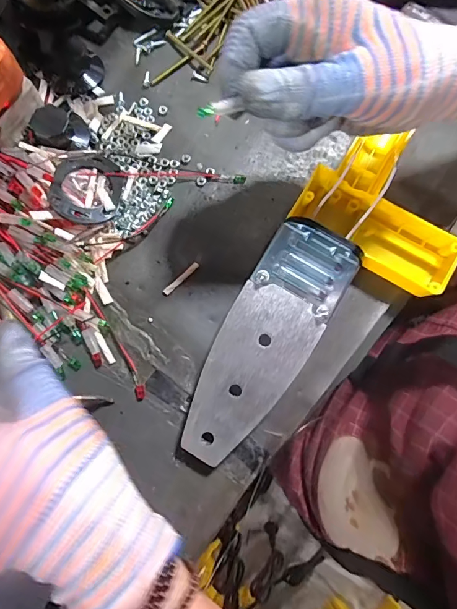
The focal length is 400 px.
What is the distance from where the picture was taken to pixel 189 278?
290mm

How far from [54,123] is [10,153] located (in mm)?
47

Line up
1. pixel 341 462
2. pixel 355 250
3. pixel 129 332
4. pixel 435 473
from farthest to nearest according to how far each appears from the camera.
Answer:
pixel 341 462 → pixel 435 473 → pixel 129 332 → pixel 355 250

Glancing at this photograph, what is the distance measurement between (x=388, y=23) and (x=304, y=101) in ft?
0.17

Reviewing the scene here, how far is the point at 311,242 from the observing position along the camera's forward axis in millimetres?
269

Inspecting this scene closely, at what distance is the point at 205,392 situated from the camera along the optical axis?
26.3cm

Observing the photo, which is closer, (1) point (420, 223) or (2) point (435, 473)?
(1) point (420, 223)

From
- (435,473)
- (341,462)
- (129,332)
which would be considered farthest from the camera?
(341,462)

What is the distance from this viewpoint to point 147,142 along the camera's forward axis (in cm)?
30.5

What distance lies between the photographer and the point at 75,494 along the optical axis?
0.17m

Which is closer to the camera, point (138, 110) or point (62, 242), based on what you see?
point (62, 242)

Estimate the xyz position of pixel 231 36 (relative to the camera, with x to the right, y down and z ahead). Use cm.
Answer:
(0.2, -13.2, 18.7)

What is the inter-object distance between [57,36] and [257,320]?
267 millimetres

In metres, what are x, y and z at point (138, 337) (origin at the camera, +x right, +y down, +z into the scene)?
(-0.065, 0.023, 0.282)

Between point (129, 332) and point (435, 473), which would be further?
point (435, 473)

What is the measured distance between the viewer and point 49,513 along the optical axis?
0.536 feet

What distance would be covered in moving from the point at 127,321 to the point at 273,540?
0.88 m

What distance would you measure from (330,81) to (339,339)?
0.571 feet

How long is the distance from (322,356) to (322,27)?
201mm

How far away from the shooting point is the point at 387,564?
1.188ft

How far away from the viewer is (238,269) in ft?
0.96

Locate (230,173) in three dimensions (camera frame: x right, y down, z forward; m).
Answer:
(0.001, -0.104, 0.306)

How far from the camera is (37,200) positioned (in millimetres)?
270
